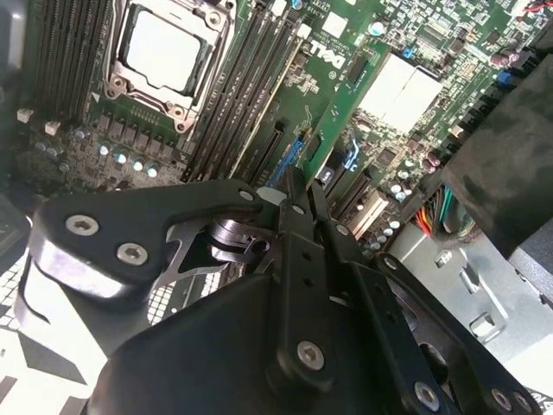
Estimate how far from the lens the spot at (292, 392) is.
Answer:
Somewhere near 62 mm.
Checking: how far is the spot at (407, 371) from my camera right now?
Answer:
The spot at (407, 371) sits about 70 mm away.
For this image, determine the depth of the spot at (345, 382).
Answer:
I'd say 71 mm.
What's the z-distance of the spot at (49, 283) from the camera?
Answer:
Around 71 mm.
